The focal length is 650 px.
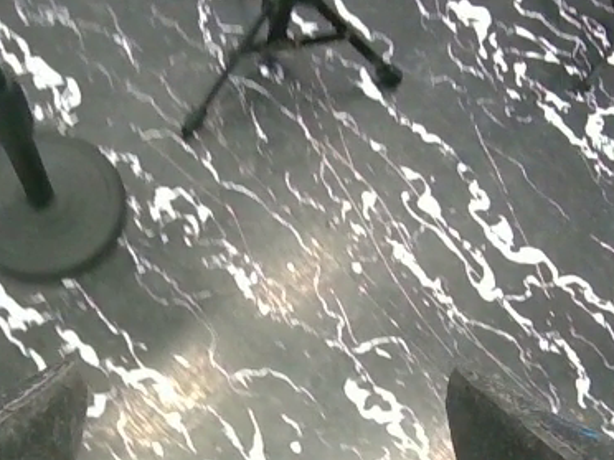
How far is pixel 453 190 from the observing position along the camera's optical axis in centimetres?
51.7

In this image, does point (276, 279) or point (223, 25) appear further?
point (223, 25)

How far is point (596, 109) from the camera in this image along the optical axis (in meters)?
0.58

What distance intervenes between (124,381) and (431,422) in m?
0.21

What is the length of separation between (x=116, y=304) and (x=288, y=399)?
0.437 ft

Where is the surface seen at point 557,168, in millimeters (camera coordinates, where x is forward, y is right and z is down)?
(545, 203, -48)

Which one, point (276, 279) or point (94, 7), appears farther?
point (94, 7)

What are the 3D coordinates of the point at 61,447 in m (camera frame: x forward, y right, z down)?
(0.128, -0.051, 0.045)

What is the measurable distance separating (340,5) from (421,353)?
0.30 m

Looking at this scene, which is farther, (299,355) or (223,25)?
(223,25)

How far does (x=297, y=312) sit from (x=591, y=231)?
252 millimetres

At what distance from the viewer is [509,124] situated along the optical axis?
0.55 metres

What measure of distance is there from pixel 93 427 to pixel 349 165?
266 millimetres

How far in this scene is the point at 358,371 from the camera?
0.45 meters

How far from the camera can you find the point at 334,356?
448mm

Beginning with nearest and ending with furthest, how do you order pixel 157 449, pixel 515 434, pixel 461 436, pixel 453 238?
1. pixel 515 434
2. pixel 461 436
3. pixel 157 449
4. pixel 453 238

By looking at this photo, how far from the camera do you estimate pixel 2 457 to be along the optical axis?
99 millimetres

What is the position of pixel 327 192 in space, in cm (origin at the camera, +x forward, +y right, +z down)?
(49.4, 1.5, -2.7)

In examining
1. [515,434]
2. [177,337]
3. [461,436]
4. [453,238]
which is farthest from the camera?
[453,238]

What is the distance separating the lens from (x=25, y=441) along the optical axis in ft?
0.36

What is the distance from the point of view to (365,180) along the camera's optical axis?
0.51 metres

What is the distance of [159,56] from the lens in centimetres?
50.9

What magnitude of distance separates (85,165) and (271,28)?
170 mm
